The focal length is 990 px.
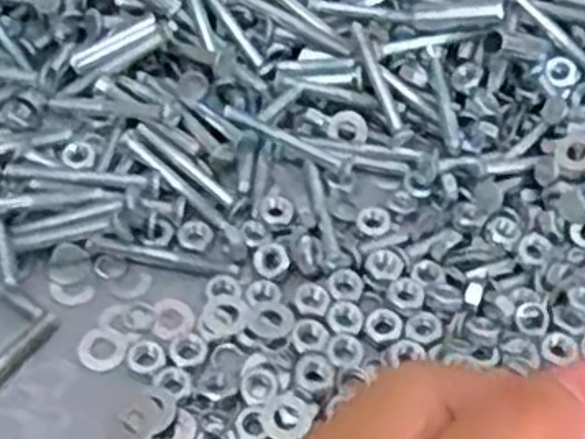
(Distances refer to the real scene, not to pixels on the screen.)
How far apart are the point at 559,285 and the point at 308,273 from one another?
9.2 cm

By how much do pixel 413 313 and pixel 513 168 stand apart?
3.08 inches

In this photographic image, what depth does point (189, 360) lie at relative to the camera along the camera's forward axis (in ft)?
1.110

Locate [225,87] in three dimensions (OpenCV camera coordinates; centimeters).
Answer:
(-2.7, -5.4, 40.5)

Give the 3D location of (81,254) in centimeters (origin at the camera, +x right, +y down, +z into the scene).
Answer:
(-7.7, 1.2, 35.9)

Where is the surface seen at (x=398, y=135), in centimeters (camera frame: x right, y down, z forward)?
(4.3, -3.4, 39.8)

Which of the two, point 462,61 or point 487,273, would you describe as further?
point 462,61

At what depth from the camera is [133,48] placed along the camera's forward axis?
1.334 ft

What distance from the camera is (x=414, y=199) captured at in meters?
0.390

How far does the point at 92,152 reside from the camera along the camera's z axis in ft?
1.282

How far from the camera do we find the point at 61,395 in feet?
1.086

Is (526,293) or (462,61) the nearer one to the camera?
(526,293)

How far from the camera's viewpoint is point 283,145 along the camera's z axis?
0.401 meters

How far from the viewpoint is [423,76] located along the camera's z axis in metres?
0.418

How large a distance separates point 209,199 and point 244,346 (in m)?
0.065

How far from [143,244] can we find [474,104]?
0.147 metres

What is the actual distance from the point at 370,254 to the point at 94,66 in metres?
0.140

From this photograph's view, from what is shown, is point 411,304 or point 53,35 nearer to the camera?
point 411,304

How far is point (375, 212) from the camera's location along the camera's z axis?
1.250 ft

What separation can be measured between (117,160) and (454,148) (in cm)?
13.4

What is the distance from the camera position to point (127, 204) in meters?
0.353
